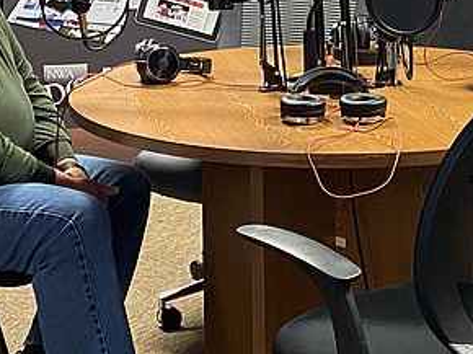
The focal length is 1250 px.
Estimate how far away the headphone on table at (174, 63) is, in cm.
294.9
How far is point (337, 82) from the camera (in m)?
2.49
